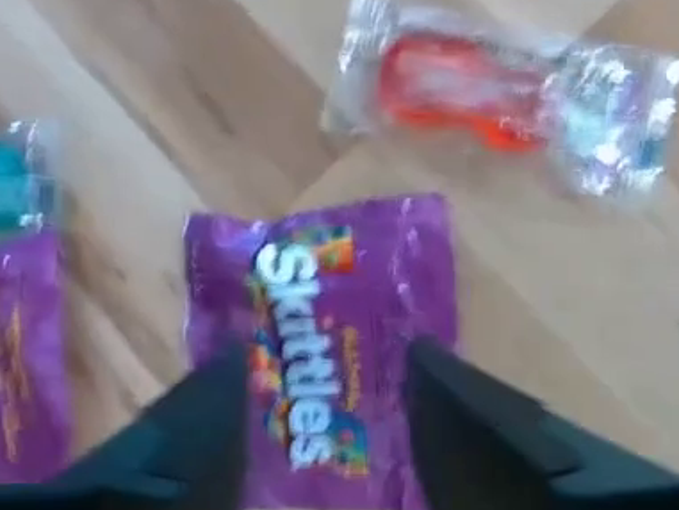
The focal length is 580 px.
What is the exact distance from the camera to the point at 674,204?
0.484 ft

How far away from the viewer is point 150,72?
0.533ft

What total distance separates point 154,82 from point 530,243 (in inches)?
4.37

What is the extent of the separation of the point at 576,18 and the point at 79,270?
14.9cm

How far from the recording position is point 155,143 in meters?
0.162

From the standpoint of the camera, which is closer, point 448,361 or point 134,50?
point 448,361

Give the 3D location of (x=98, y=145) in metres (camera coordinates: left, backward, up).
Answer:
(0.070, -0.163, 0.032)

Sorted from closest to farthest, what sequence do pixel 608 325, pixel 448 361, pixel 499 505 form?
pixel 499 505
pixel 448 361
pixel 608 325

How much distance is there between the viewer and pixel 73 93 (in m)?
0.165

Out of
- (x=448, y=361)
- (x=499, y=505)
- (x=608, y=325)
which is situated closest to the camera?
(x=499, y=505)

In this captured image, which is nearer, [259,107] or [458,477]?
[458,477]

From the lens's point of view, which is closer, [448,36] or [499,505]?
[499,505]

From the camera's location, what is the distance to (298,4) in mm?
159

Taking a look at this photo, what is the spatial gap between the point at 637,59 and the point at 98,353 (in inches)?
6.32

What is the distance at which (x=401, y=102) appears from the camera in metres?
0.155

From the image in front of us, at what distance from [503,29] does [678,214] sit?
6.2cm

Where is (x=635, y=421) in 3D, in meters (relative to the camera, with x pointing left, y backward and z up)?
(-0.070, -0.146, -0.040)

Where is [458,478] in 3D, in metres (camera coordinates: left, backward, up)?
(-0.016, -0.081, -0.031)

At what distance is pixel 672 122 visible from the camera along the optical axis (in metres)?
0.148

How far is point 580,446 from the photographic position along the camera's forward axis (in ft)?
0.226

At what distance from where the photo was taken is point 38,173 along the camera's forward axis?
163mm

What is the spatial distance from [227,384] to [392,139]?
0.093 m

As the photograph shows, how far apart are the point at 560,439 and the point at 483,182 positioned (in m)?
0.092
